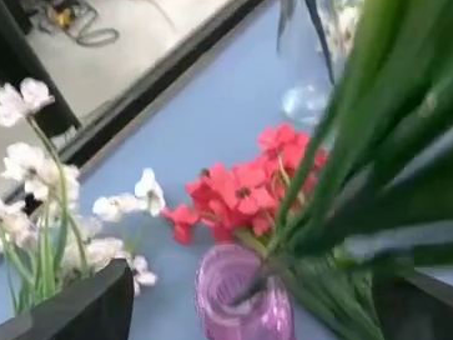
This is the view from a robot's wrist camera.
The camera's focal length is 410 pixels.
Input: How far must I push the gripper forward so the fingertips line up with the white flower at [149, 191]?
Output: 21.0 cm
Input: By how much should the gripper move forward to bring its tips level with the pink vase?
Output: 5.3 cm
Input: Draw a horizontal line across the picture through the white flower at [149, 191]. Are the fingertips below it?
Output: Yes
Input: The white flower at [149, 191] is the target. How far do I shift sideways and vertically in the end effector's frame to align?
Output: 6.6 cm left, then 4.4 cm down
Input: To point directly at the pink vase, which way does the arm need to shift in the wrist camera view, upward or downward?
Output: Down
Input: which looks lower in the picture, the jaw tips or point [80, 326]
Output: Point [80, 326]
